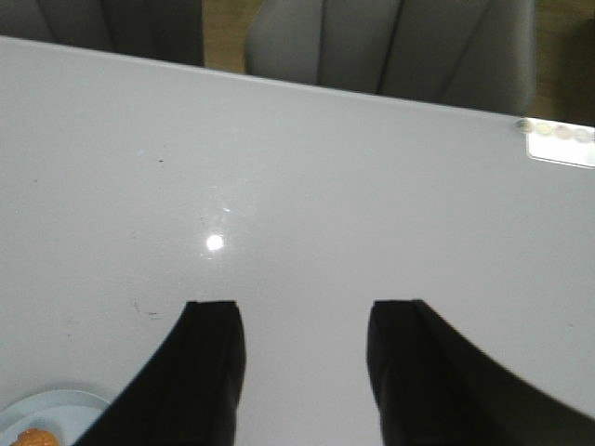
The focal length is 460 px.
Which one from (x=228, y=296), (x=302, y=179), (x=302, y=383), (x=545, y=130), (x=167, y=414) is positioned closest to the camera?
(x=167, y=414)

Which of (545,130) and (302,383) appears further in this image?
(545,130)

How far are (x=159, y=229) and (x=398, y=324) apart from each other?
20.68 inches

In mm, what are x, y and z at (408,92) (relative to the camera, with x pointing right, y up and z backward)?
(207, 218, -835)

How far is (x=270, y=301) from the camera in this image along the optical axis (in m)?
0.545

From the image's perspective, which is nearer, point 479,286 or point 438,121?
point 479,286

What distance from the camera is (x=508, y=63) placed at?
2.365ft

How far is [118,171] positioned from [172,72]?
0.200 meters

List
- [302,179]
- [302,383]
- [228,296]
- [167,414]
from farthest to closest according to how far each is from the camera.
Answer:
[302,179] → [228,296] → [302,383] → [167,414]

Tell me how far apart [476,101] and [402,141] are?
19.3 centimetres

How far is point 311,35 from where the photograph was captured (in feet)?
2.552

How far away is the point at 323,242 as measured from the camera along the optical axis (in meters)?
0.588

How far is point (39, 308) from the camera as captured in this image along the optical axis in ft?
1.747

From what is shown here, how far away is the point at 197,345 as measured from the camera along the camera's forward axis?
0.094 meters

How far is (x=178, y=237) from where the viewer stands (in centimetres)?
58.5

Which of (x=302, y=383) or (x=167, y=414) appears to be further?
(x=302, y=383)

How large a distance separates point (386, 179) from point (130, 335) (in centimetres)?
38.4

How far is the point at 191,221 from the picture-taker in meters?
0.598

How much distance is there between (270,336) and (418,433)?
0.464m

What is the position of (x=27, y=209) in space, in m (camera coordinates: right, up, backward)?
(-0.347, 0.004, -0.599)

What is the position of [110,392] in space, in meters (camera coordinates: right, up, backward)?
(-0.195, -0.191, -0.489)

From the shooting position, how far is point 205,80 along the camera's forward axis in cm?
72.5

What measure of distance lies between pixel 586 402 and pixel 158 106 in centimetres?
66.8
